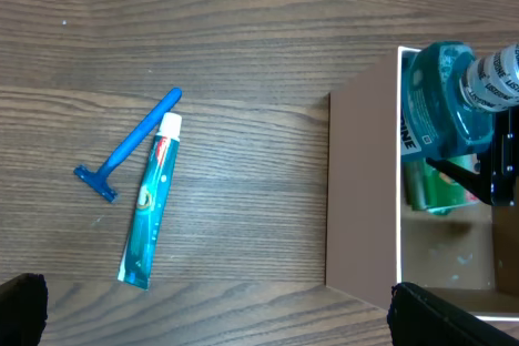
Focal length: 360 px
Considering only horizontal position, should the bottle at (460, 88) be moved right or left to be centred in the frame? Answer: Left.
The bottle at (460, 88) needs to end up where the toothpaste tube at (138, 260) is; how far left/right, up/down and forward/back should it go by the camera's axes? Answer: 0.208 m left, 0.121 m down, 0.072 m forward.
